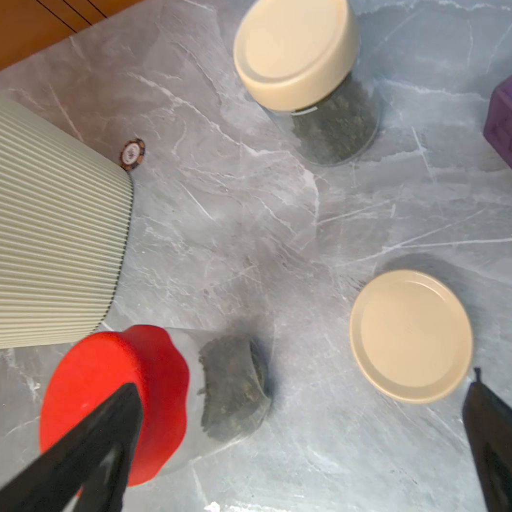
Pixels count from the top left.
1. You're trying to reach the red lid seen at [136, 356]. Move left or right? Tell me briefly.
Looks like left.
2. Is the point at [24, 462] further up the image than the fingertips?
No.
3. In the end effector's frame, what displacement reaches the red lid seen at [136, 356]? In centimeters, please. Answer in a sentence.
The fingertips will meet the red lid seen at [136, 356] after a gripper-frame move of 8.1 cm to the left, 3.9 cm down and 4.9 cm forward.
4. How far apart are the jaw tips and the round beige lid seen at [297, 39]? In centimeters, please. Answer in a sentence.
It's 18.8 cm.
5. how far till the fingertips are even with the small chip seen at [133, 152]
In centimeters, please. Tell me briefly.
Approx. 33.3 cm.
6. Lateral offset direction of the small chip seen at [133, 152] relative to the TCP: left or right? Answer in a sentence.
It's left for the small chip seen at [133, 152].
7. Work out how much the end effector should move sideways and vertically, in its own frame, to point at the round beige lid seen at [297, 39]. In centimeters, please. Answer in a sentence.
You'd move 0.5 cm to the left and 8.9 cm up.
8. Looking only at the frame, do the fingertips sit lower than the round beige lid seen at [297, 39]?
Yes.
